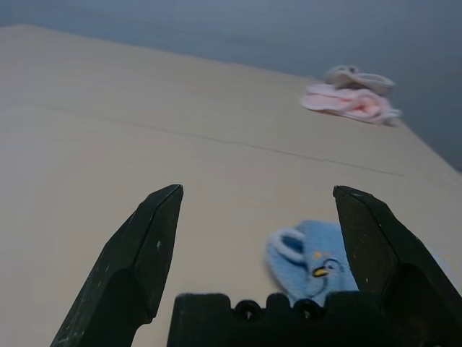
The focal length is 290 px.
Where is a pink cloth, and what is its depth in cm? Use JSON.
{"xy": [362, 105], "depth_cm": 62.8}
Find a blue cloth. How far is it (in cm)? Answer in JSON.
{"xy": [307, 256], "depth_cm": 20.9}
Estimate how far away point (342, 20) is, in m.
0.84
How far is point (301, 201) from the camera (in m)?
0.33
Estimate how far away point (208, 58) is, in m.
0.91
